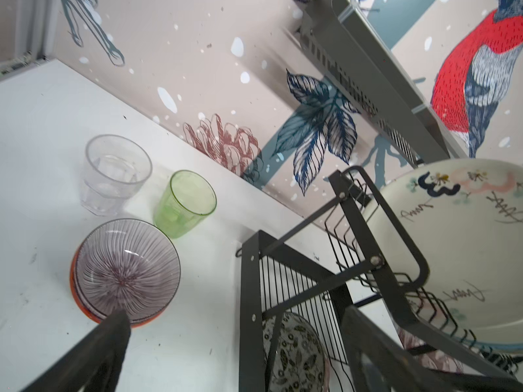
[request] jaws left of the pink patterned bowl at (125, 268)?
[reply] no
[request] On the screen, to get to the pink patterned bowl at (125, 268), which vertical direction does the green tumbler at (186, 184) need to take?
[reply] down
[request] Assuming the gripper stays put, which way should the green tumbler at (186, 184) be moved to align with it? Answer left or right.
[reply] right
